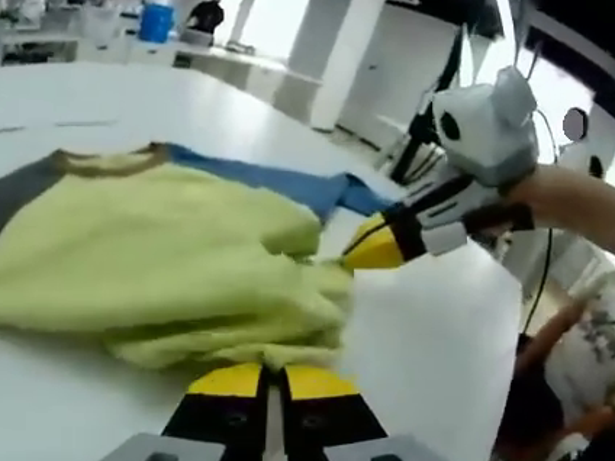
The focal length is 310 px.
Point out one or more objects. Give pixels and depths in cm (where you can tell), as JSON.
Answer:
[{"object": "seated person", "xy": [608, 328]}, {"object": "white sheet", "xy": [432, 342], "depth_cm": 23.6}, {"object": "yellow-green sweatshirt", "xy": [157, 255], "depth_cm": 14.5}]

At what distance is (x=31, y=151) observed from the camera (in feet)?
0.737

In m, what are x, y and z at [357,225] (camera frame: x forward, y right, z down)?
(0.366, 0.060, -0.006)

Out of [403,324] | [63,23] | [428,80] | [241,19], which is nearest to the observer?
[403,324]

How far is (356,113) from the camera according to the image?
16.212 feet

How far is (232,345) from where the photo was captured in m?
0.134

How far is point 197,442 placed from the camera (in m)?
0.057

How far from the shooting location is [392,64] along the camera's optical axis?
439.6cm

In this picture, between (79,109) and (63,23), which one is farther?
(63,23)

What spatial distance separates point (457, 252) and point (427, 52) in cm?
487.9

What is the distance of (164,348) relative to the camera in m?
0.121

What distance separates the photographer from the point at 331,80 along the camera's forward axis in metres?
4.116

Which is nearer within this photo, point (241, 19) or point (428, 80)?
point (428, 80)

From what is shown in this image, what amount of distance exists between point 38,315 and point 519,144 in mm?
300

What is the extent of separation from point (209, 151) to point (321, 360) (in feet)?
1.060

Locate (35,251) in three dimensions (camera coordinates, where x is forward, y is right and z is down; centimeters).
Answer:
(12.8, -15.8, 1.2)

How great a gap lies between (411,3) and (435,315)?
558.5cm

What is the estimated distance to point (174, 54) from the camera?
1.955 m
